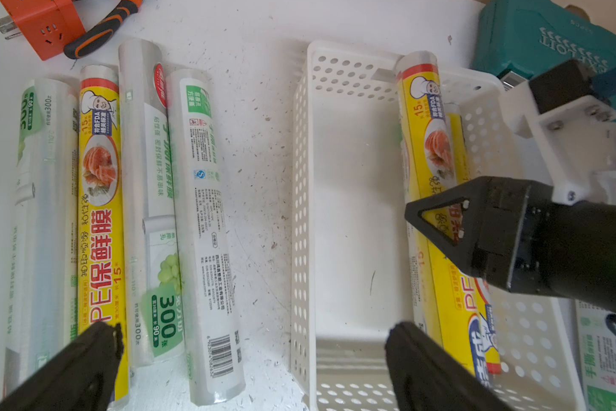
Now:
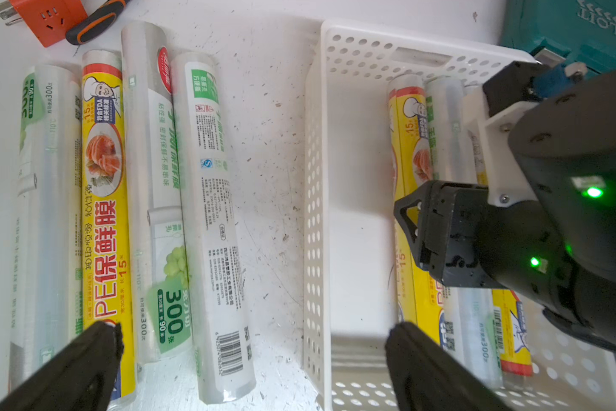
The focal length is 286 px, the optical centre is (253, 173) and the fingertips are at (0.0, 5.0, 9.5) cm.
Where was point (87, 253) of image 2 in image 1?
[83, 261]
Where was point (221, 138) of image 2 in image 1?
[213, 151]
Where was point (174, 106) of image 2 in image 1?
[169, 119]
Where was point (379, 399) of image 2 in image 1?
[362, 398]
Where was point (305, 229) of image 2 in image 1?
[293, 237]
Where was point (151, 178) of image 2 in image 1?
[146, 189]
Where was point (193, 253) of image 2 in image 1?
[186, 260]
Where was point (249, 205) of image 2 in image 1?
[240, 214]
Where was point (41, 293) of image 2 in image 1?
[37, 299]
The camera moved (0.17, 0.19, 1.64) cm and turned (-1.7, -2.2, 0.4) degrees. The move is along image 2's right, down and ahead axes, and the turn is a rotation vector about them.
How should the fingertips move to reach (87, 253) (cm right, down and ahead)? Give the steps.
Same point in image 1: (83, 261)
Lens distortion: small
Without the rotation = (83, 261) rotated by (1.7, 2.2, -0.4) degrees = (99, 251)
Disparity in x = 99 − 87 = 12 px
Pixels from centre = 99 − 253 = -154 px
Depth = (focal length × move right − pixels from centre × move ahead) / disparity = (286 × 0.17 − (-154) × 1.64) / 12 = (48.62 − (-252.56)) / 12 = 301.18 / 12 = 25.1 cm
Right of the camera ≈ -14.6 cm
Down from the camera ≈ 6.6 cm
Offset = (right, down, depth) − fingertips = (-14.6, 6.6, 25.1) − (0.0, 5.0, 9.5) = (-14.6, 1.6, 15.6) cm
If I closed now, would that point be between the fingertips? no
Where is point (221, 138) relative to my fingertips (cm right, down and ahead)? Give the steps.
Same point in image 1: (213, 151)
Lens distortion: small
Without the rotation = (213, 151) rotated by (1.7, 2.2, -0.4) degrees = (224, 143)
Disparity in y = 143 − 138 = 5 px, too small to triangulate
Depth by eye ≈ 28.8 cm
Right of the camera ≈ -3.3 cm
Down from the camera ≈ -3.3 cm
Offset = (right, down, depth) − fingertips = (-3.3, -3.3, 28.8) − (0.0, 5.0, 9.5) = (-3.3, -8.3, 19.3) cm
If I closed now, would that point be between the fingertips? no
